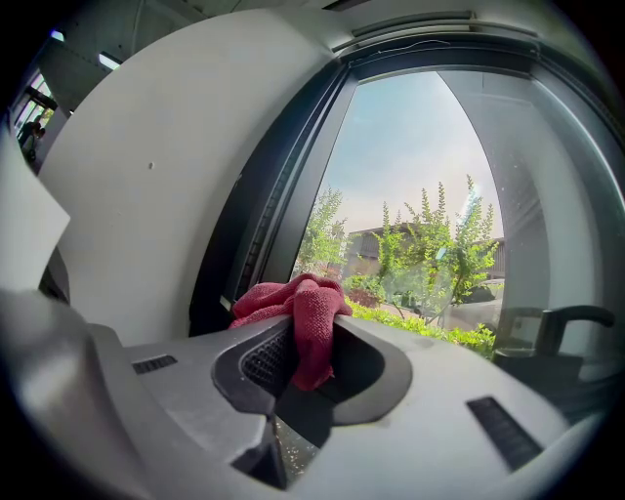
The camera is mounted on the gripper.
[request] For this image, is the spot at [381, 327] less than 2.4 in away from the camera?
[A] Yes
[B] No
[reply] B
[request] For this image, is the spot at [264, 212] less than 10 in away from the camera?
[A] Yes
[B] No
[reply] A
[request] For this image, is the spot at [309, 336] less than 7 in away from the camera?
[A] No
[B] Yes
[reply] B
[request] For this image, is the spot at [264, 203] less than 5.1 in away from the camera?
[A] Yes
[B] No
[reply] B
[request] For this image, is the spot at [244, 220] less than 10 in away from the camera?
[A] No
[B] Yes
[reply] B
[request] For this image, is the spot at [281, 255] less than 4 in away from the camera?
[A] No
[B] Yes
[reply] A
[request] What depth would a depth sensor at the camera report for the spot at [307, 174]?
[A] 17.4 in
[B] 9.3 in
[reply] B
[request] Distance, the spot at [244, 220] to the spot at [381, 327]?
[A] 7.9 in
[B] 15.0 in
[reply] A
